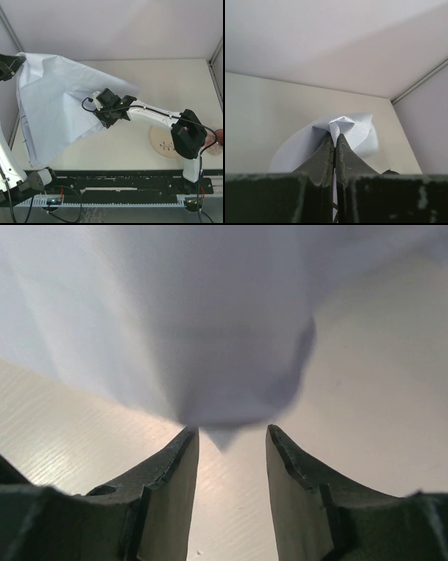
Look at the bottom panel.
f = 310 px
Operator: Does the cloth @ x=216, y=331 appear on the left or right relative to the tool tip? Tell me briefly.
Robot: Left!
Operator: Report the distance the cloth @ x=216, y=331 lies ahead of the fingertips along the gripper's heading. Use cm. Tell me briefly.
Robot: Looks like 9.1 cm.
